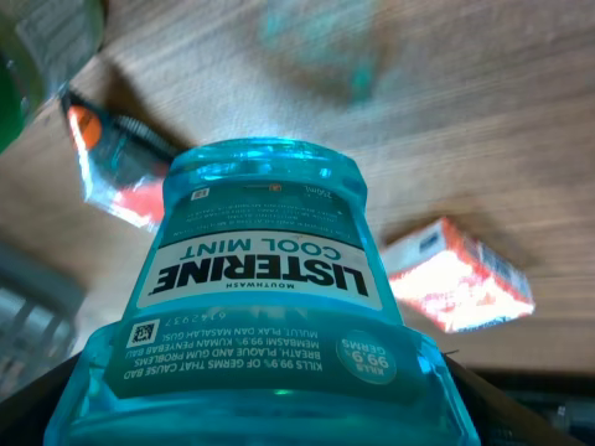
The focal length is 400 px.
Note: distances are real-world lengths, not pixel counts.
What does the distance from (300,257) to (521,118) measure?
131mm

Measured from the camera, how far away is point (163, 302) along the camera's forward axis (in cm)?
8.0

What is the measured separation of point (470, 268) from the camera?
214 millimetres

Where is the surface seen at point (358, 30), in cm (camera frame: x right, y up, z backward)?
(2.3, 7.3, -15.3)

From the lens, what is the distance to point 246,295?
78 millimetres

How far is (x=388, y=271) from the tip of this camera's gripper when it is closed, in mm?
154

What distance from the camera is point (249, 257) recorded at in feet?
0.288

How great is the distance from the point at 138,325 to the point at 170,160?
15.6 centimetres

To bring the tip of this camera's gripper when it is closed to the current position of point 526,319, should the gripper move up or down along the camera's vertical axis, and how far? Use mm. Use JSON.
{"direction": "down", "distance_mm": 32}

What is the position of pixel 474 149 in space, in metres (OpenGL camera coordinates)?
(0.078, 0.033, -0.186)

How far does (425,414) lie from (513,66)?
0.452 feet

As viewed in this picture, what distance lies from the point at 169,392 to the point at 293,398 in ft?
0.063

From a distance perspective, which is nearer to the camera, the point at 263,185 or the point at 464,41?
the point at 263,185

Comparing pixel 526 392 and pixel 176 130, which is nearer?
pixel 176 130

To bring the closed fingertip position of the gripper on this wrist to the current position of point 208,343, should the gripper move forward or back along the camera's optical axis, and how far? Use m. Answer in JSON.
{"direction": "back", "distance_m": 0.027}

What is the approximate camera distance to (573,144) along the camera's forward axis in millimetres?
175

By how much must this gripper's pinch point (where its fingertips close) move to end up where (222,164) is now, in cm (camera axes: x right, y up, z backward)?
(-1.3, 5.1, -1.7)

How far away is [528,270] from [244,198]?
0.689ft

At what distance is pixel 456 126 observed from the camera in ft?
0.587

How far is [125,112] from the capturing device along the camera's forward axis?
0.687 ft

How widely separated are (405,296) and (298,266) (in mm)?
165

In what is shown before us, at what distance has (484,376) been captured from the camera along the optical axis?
1.242 ft

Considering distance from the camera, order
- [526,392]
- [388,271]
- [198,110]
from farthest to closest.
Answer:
[526,392]
[388,271]
[198,110]

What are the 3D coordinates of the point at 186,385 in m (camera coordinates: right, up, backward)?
(-0.017, -0.025, -0.061)

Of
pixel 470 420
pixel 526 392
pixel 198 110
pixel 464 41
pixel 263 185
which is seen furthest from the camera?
pixel 526 392

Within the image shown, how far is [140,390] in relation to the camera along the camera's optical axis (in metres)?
0.062

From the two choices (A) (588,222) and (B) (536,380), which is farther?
(B) (536,380)
